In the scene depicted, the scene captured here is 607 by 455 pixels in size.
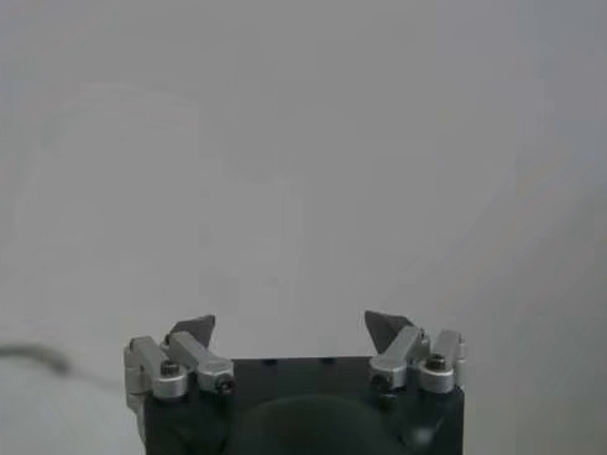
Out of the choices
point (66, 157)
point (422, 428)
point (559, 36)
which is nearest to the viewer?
point (422, 428)

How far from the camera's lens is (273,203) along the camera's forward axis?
1.344ft

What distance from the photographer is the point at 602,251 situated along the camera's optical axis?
0.395 meters

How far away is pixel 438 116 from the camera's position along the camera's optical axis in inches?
15.03

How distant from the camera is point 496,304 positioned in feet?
1.357

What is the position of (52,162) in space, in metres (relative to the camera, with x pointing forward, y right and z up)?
(0.422, -0.268, 0.069)

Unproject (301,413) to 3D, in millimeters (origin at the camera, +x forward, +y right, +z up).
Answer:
(118, -1, -54)

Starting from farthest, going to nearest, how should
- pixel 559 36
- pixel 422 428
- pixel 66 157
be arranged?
pixel 66 157 → pixel 559 36 → pixel 422 428

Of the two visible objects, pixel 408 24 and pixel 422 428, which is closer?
pixel 422 428

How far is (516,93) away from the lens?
37.3cm

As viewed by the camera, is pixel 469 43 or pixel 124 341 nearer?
pixel 469 43

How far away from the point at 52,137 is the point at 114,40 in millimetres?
121

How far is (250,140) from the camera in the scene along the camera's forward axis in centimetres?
39.8

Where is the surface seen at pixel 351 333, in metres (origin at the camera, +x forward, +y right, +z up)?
(0.433, 0.050, -0.111)

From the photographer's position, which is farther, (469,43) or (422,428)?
(469,43)

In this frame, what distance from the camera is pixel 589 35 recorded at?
1.180ft

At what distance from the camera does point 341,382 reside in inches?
5.63

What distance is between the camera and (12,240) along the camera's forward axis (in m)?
0.450

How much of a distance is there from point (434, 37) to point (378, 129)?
90 millimetres

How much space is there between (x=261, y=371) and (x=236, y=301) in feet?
0.964

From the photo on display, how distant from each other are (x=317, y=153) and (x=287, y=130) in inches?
1.42

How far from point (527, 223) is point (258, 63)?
293mm

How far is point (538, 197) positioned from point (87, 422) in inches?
19.74
